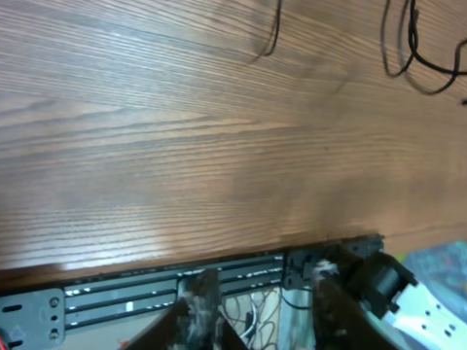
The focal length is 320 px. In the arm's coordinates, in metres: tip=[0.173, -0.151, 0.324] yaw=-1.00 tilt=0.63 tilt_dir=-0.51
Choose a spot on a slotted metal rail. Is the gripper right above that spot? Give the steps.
Slotted metal rail: pixel (153, 292)
Spot straight below the gripper: (115, 160)
Gap right in the picture ~ 0.031 m
Gap up in the picture ~ -0.172 m
Picture right, in the arm's axes = (cos(yaw), sin(yaw)) = (cos(-1.00), sin(-1.00)) = (0.540, -0.841)
Picture up, in the arm's axes = (-sin(yaw), cos(yaw)) = (0.841, 0.540)
Move = gap right * picture right + gap up * picture up = 0.031 * (0.540, -0.841) + (-0.172) * (0.841, 0.540) = (-0.128, -0.119) m
Goal = tip + move = (0.173, -0.151) + (-0.128, -0.119) = (0.045, -0.270) m
Length of the move = sqrt((-0.128)**2 + (-0.119)**2) = 0.175 m
Lined up (within 0.02 m)? 0.175 >= 0.02, so no
